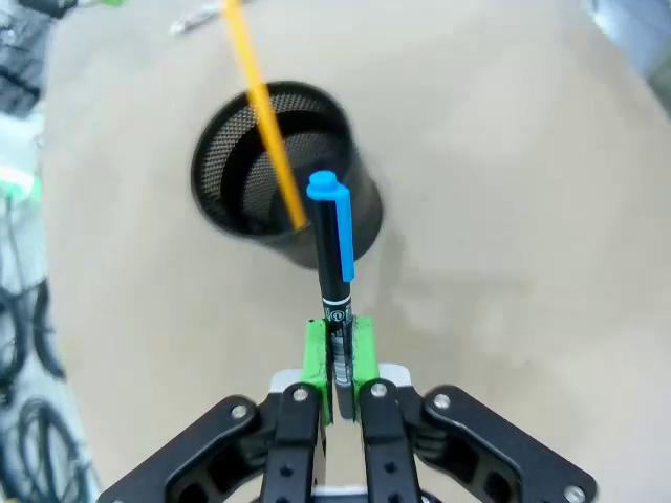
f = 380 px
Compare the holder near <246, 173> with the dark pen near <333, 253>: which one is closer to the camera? dark pen
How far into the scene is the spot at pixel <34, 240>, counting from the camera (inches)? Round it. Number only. 21
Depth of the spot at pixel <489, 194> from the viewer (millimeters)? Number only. 233
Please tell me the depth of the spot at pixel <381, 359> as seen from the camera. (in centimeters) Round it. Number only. 24
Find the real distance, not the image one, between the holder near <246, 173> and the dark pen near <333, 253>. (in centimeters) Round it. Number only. 12
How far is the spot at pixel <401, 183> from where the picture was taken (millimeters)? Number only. 248
